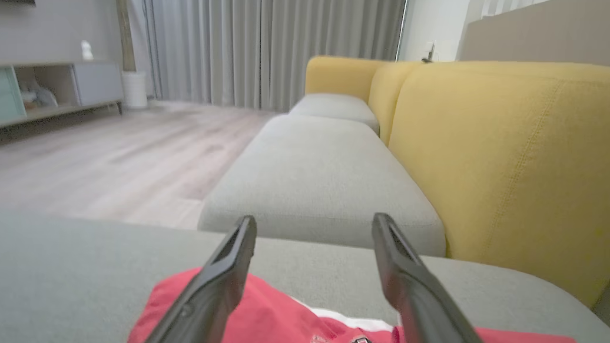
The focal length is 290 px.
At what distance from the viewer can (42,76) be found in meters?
2.297

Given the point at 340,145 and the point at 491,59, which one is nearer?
the point at 340,145

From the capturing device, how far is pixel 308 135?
114.0 cm

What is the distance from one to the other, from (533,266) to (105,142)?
2411 mm

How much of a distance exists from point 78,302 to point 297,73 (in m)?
3.507

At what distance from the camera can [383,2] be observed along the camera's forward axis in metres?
3.225

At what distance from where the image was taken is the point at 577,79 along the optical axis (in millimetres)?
467

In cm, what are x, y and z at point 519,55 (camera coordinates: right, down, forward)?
(77.7, -42.1, 106.0)

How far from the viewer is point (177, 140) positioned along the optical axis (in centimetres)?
223.6

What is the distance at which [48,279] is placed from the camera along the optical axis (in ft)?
1.073

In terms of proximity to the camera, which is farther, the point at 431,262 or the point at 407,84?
the point at 407,84

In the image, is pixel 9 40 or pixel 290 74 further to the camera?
pixel 290 74

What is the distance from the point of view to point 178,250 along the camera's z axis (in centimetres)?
40.1

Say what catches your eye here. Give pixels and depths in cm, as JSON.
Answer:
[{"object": "yellow upholstered backrest", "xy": [522, 159], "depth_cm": 49.8}]

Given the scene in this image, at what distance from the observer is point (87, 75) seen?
2.386 m

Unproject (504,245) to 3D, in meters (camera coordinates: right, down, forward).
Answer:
(0.387, 0.143, 0.539)

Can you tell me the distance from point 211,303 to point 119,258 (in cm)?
38.3

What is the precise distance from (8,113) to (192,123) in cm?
123.9
